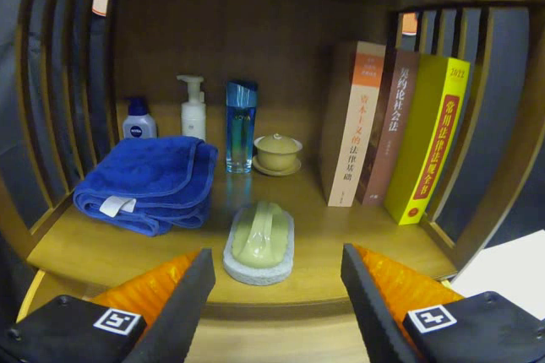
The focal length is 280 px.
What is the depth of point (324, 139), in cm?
49.5
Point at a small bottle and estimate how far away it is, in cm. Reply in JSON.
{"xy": [139, 121], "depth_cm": 46.4}
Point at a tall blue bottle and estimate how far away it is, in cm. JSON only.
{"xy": [239, 126], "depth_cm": 47.0}
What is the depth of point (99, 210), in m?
0.306
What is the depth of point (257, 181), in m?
0.481
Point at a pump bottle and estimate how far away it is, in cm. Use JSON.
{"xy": [192, 107], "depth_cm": 47.1}
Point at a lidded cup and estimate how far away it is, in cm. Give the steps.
Pixel: (277, 152)
Opposite edges: (255, 154), (299, 156)
Apparent size = √((299 − 255)² + (156 − 154)²) = 44 px
True size ≈ 7.8 cm
Depth = focal length × true size ÷ apparent size = 280 × 7.8 ÷ 44 = 49.6 cm
